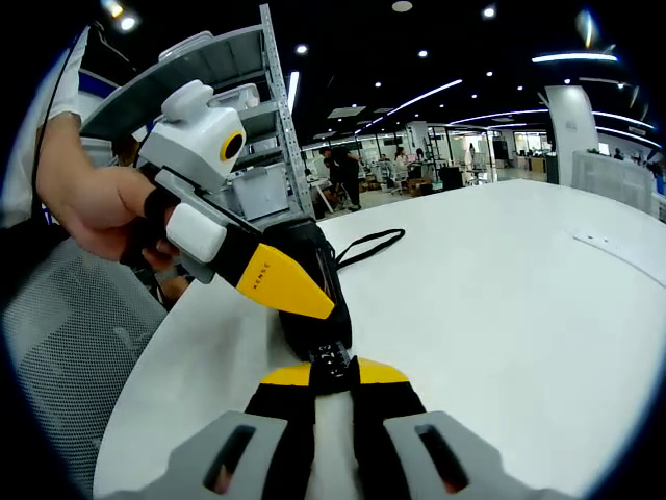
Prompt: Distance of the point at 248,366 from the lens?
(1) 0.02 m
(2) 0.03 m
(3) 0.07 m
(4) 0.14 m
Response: 4

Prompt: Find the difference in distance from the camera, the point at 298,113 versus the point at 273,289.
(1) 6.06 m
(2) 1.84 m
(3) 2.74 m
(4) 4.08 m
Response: 4

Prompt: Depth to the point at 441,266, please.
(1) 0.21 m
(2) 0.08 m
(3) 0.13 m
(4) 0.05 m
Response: 1

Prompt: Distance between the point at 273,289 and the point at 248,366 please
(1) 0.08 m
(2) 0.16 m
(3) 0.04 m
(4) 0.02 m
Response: 1

